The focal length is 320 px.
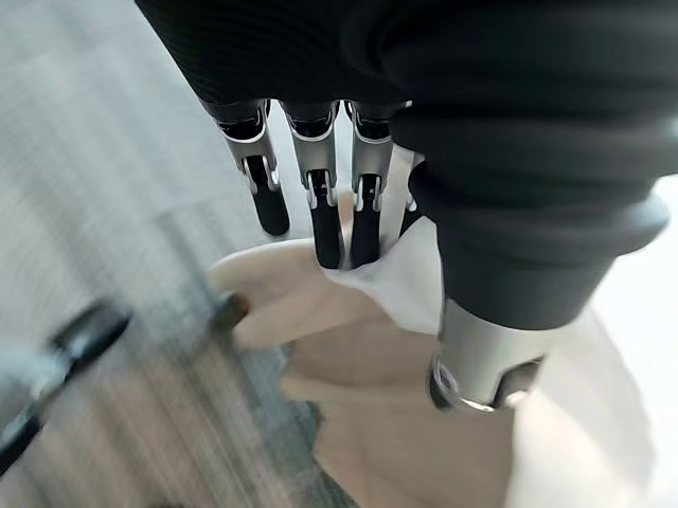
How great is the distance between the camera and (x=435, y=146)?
0.205 feet

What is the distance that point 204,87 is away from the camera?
86 millimetres

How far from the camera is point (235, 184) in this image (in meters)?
0.577

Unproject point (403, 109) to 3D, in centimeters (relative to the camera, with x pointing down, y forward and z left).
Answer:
(-3.2, 6.8, -1.1)

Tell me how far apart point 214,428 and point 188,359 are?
0.127m

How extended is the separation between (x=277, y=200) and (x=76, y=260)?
49.6 cm

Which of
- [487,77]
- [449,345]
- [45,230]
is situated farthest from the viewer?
[45,230]

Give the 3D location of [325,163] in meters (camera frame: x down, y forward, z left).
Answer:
(-0.045, 0.144, 0.010)

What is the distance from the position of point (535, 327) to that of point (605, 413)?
0.111m

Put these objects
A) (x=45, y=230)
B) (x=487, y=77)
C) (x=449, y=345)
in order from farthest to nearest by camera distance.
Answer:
(x=45, y=230)
(x=449, y=345)
(x=487, y=77)

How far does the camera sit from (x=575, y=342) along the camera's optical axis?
0.479 feet

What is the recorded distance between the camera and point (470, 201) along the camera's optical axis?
6.4 centimetres

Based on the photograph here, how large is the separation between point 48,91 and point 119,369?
1.468 feet

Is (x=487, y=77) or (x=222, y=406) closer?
(x=487, y=77)

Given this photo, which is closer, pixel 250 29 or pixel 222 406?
pixel 250 29

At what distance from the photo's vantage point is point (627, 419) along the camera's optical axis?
0.475ft

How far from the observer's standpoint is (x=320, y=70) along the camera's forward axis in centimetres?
7.3

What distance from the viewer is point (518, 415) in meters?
0.133

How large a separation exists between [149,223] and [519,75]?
23.26 inches

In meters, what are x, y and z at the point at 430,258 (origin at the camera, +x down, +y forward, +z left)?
(-0.002, 0.153, -0.039)

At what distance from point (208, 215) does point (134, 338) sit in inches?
9.14

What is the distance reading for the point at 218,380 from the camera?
1.823 feet

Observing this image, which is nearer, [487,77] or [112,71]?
[487,77]
